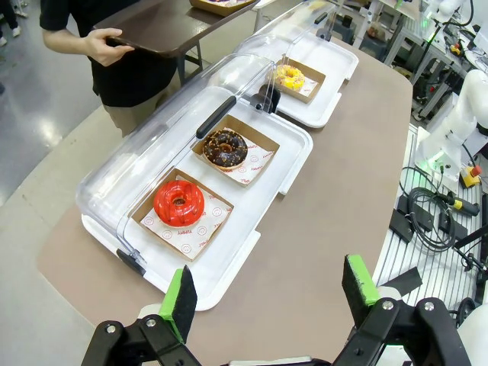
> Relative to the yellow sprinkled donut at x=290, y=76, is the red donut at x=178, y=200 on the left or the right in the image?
Left.
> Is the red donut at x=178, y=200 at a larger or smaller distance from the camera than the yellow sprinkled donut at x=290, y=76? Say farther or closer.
Closer.
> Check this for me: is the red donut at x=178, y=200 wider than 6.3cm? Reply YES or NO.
YES.
